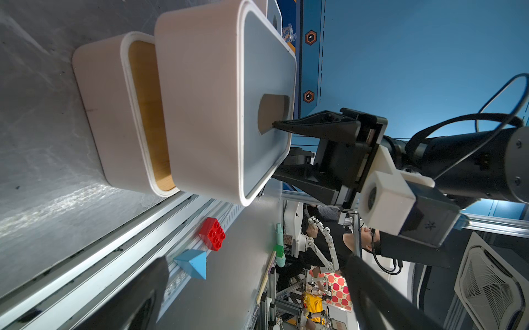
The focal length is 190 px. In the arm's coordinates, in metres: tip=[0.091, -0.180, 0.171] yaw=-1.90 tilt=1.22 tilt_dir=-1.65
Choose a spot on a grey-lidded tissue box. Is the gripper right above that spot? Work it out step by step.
Grey-lidded tissue box: at (205, 109)
Going straight down, the gripper lands at: (70, 211)
Gap right in the image ≈ 0.023 m
Gap up in the image ≈ 0.074 m
Image right, in the arm's axes = (cos(yaw), sin(yaw)) = (cos(-1.90), sin(-1.90)) = (-0.323, -0.946)
Image up, in the arm's axes = (-sin(yaw), cos(yaw)) = (0.946, -0.323)
Move = gap right × image right + gap up × image up = 0.023 × (-0.323, -0.946) + 0.074 × (0.946, -0.323) = (0.063, -0.046) m
Goal = tip + move = (0.091, -0.180) + (0.063, -0.046) = (0.154, -0.226) m
Distance to move = √(0.063² + (-0.046)²) = 0.078 m
Lined up (within 0.02 m)? 0.078 ≥ 0.02, so no
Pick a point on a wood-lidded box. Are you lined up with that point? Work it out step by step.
Wood-lidded box: at (109, 114)
Going straight down, the gripper lands at: (70, 211)
Gap right in the image ≈ 0.022 m
Gap up in the image ≈ 0.072 m
Image right, in the arm's axes = (cos(yaw), sin(yaw)) = (cos(-1.90), sin(-1.90)) = (-0.323, -0.946)
Image up, in the arm's axes = (-sin(yaw), cos(yaw)) = (0.946, -0.323)
Move = gap right × image right + gap up × image up = 0.022 × (-0.323, -0.946) + 0.072 × (0.946, -0.323) = (0.061, -0.044) m
Goal = tip + move = (0.091, -0.180) + (0.061, -0.044) = (0.152, -0.224) m
Distance to move = √(0.061² + (-0.044)²) = 0.075 m
Lined up (within 0.02 m)? 0.075 ≥ 0.02, so no
